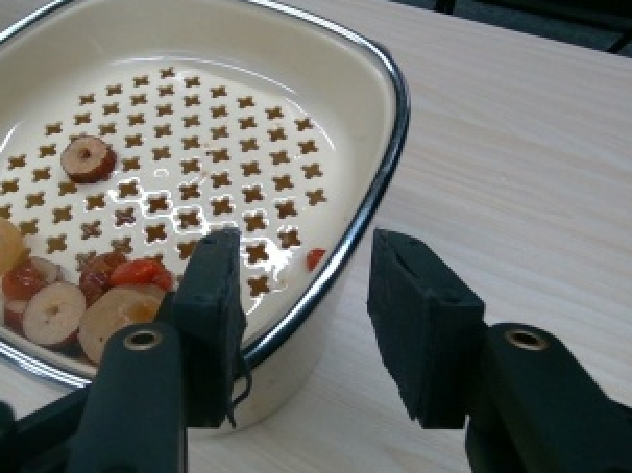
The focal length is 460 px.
Input: Which sits in front relative to the camera, pixel (334, 13) or pixel (553, 249)?
A. pixel (334, 13)
B. pixel (553, 249)
Output: B
Input: Compare the depth of pixel (284, 182) and pixel (459, 303); which is closer to the camera?
A. pixel (459, 303)
B. pixel (284, 182)
Output: A
Input: Pick the nearer of pixel (188, 217) and pixel (101, 28).
A. pixel (188, 217)
B. pixel (101, 28)
Output: A
Input: how far away is pixel (180, 190) from pixel (284, 182)
A. 7cm
B. 15cm
C. 4cm
Output: C
